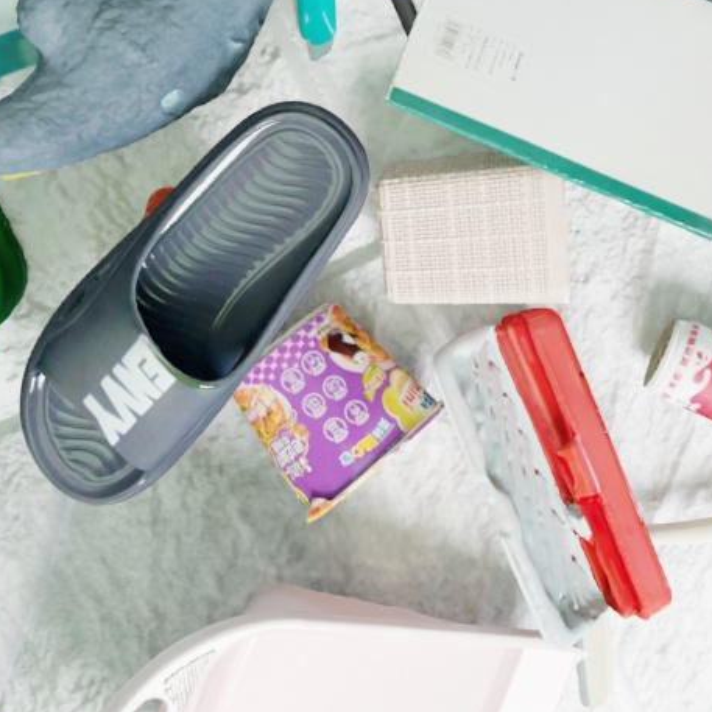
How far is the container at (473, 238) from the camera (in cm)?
87.0
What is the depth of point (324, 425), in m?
0.829
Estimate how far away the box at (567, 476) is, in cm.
88.3
